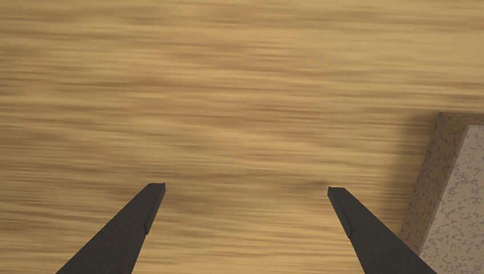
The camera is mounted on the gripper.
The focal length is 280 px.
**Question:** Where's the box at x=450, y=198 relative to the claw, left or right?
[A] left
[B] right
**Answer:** B

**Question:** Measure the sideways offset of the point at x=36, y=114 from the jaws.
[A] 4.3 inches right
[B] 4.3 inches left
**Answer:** B

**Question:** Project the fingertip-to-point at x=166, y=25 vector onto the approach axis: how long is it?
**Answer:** 0.4 inches

